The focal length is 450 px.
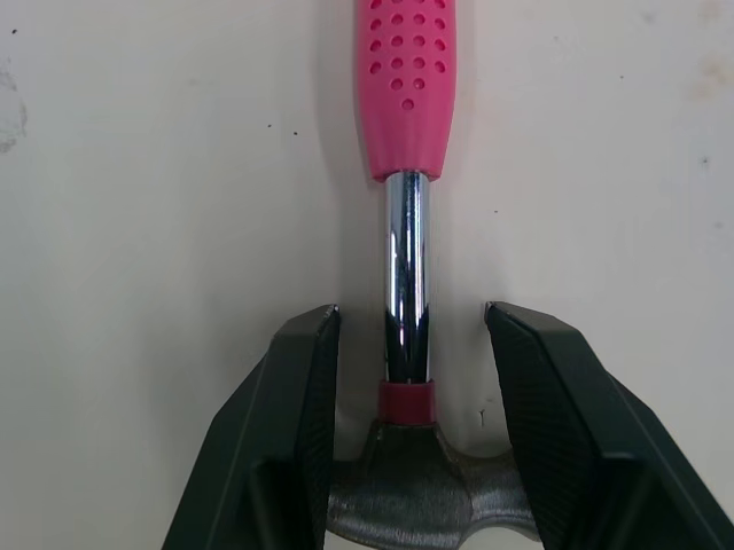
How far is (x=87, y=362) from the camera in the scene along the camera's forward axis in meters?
0.10

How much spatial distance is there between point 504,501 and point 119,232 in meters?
0.10

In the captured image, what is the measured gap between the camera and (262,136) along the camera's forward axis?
101 mm

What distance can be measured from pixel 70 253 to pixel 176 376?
0.04 meters

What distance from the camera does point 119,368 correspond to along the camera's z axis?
9.7 centimetres

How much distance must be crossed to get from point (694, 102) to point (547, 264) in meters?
0.05

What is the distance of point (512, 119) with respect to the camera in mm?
102

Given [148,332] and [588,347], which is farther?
[148,332]

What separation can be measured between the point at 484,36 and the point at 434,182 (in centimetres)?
3.5

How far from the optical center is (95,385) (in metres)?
0.10

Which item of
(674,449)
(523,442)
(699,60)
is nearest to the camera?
(674,449)

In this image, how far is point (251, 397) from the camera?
6.7 cm

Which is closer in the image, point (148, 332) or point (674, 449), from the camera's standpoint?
point (674, 449)

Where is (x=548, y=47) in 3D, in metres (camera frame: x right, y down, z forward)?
(0.041, -0.053, 0.103)

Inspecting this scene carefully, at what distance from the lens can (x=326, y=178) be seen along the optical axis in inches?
3.95

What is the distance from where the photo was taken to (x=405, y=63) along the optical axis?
3.66 inches

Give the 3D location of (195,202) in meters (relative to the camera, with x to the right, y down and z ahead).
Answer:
(-0.039, -0.016, 0.100)

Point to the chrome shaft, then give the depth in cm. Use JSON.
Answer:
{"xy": [406, 275], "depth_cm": 9.5}
